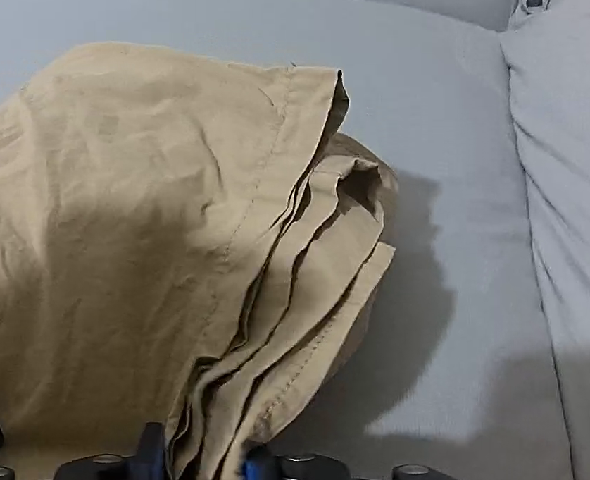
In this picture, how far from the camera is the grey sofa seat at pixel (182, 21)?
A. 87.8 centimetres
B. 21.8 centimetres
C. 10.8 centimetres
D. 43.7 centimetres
D
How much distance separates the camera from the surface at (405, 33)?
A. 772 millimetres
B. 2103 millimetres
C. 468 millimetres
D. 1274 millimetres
C
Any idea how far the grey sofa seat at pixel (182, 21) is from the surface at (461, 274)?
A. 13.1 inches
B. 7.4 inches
A
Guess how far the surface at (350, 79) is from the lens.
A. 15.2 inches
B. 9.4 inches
A
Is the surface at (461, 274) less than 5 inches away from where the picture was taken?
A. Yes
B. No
B
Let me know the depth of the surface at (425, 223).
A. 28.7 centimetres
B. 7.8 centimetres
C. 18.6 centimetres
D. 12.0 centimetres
A
